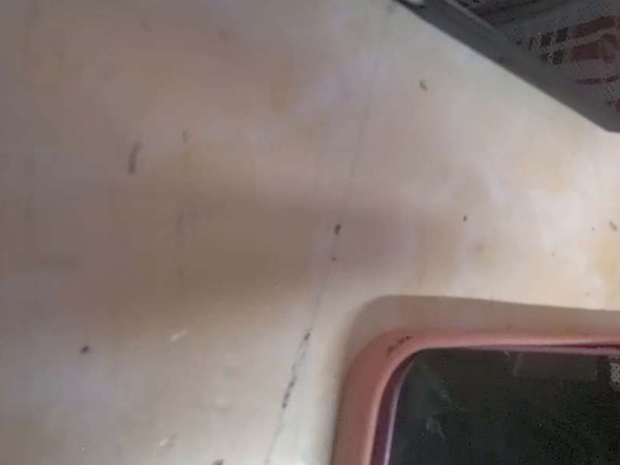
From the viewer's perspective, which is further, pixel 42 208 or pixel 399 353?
pixel 399 353

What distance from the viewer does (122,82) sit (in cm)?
8.7

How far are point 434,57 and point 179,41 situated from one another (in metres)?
0.051

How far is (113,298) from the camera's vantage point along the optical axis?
0.295 ft

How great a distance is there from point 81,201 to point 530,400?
0.107 m

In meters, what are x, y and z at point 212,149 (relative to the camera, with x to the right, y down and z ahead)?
(-0.014, -0.012, 0.094)

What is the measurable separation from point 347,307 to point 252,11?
2.06 inches

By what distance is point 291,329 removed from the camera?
105 mm

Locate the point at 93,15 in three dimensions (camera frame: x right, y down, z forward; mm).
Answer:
(-27, -27, 85)

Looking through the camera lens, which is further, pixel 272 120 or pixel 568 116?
pixel 568 116

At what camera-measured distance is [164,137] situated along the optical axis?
3.57 inches

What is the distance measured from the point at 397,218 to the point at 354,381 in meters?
0.034

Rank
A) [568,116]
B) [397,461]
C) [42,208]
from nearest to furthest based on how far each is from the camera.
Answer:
[42,208]
[397,461]
[568,116]

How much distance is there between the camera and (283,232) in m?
0.101

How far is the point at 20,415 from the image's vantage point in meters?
0.086

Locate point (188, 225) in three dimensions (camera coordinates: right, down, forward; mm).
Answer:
(-18, -1, 94)

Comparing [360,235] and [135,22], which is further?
[360,235]

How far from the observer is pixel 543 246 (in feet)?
0.457

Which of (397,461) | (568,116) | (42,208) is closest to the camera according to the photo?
(42,208)

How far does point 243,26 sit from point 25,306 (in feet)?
0.164

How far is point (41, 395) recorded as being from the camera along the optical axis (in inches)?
3.43

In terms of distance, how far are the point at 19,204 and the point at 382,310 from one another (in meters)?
0.063

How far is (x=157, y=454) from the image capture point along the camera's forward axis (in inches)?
3.77
